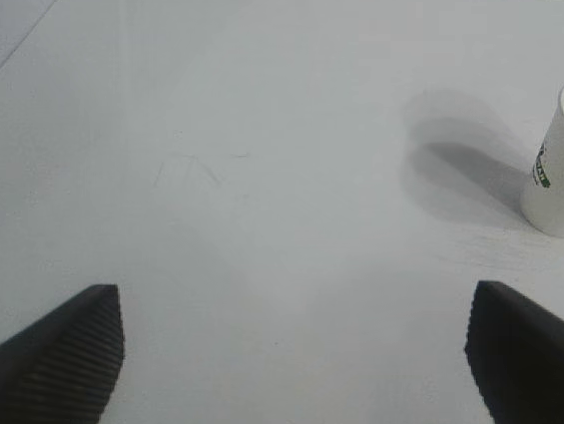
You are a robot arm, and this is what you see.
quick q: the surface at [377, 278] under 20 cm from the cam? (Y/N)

N

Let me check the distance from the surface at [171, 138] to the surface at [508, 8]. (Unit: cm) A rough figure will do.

The distance is about 44 cm.

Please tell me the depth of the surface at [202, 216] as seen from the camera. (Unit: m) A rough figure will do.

Roughly 0.44 m from the viewpoint.

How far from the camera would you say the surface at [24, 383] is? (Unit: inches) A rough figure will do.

It's 3 in away.

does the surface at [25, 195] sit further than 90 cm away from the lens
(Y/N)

N

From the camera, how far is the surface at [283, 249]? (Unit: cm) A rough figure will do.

Looks like 42 cm.

